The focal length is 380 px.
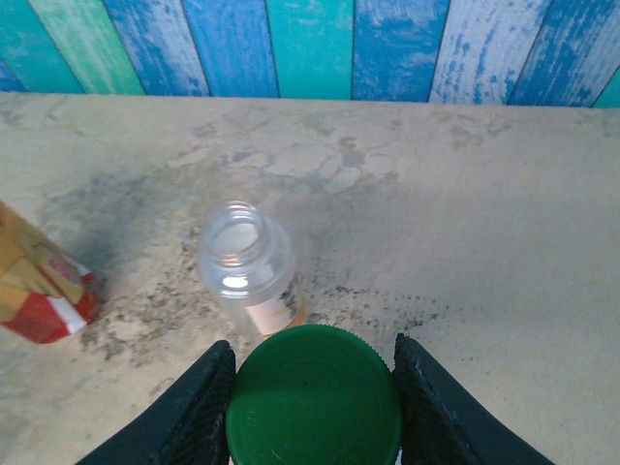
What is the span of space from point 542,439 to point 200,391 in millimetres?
295

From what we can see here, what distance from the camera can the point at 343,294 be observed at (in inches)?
13.16

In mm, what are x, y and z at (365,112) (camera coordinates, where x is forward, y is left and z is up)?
(456, -67, 141)

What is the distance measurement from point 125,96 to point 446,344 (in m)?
0.493

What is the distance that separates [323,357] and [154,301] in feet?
0.975

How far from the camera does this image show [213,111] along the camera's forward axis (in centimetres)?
47.7

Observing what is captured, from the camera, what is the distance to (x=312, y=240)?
36.6cm

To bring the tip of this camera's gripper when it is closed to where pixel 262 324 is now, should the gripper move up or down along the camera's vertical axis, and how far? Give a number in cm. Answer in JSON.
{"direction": "down", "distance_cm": 2.8}

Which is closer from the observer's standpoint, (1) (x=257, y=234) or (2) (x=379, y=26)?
(1) (x=257, y=234)

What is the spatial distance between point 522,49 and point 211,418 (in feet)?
1.557

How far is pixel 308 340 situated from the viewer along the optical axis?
88mm

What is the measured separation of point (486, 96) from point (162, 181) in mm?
395

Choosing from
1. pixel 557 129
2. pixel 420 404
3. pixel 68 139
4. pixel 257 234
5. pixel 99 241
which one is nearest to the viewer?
pixel 420 404

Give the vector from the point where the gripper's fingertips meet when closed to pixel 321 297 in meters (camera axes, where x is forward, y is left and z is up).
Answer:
(0.238, -0.008, -0.027)

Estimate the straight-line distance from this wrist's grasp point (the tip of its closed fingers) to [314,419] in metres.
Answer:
0.017

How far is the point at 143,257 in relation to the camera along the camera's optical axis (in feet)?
1.213

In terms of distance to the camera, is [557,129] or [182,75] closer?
[557,129]

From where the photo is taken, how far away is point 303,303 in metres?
0.292

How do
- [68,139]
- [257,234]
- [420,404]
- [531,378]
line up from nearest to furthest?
[420,404] → [257,234] → [531,378] → [68,139]

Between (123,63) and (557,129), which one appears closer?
(557,129)

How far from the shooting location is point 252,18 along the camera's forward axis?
41.9 cm

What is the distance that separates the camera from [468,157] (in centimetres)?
40.7

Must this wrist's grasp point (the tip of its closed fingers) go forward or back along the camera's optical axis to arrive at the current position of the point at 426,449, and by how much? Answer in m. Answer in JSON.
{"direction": "back", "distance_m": 0.021}

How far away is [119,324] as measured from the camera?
33.5 centimetres

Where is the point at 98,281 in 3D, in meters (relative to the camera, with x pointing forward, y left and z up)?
(0.356, 0.200, -0.048)

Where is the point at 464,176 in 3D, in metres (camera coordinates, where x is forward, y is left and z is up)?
(0.393, -0.160, 0.056)

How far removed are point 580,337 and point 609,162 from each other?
8.04 inches
